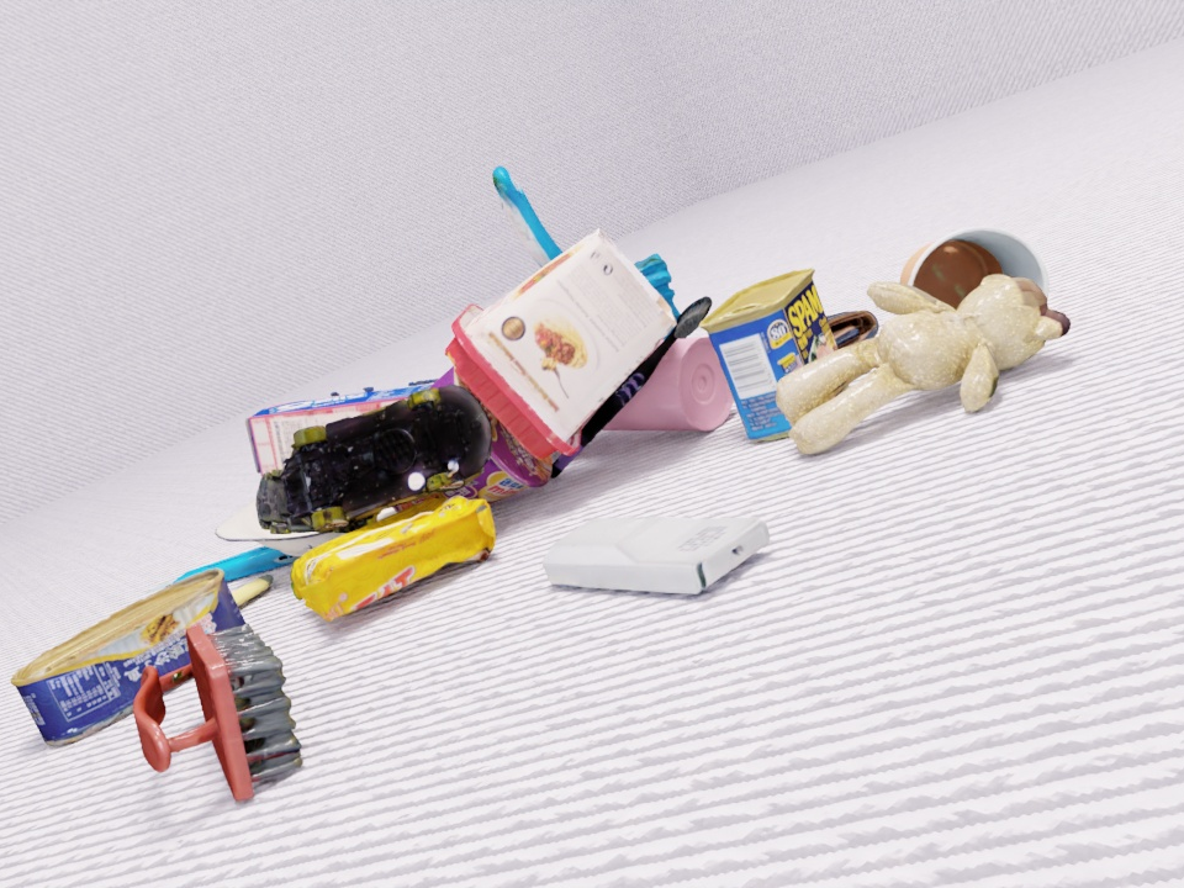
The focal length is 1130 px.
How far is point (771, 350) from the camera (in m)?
0.696
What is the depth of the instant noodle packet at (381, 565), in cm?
72.0
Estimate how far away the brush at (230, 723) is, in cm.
56.0
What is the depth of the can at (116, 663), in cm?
73.6
